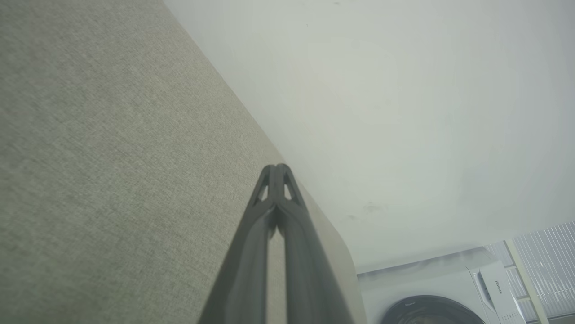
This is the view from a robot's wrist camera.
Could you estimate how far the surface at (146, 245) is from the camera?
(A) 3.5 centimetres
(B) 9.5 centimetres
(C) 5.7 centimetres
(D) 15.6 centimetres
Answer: (D) 15.6 centimetres
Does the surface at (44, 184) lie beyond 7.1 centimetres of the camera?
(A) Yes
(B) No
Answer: (A) Yes
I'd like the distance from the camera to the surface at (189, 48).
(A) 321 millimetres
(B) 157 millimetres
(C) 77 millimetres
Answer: (A) 321 millimetres
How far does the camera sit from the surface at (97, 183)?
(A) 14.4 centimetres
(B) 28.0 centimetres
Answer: (A) 14.4 centimetres
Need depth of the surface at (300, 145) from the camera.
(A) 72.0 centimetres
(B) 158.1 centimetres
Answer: (A) 72.0 centimetres
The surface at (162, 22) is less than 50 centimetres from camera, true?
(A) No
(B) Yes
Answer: (B) Yes
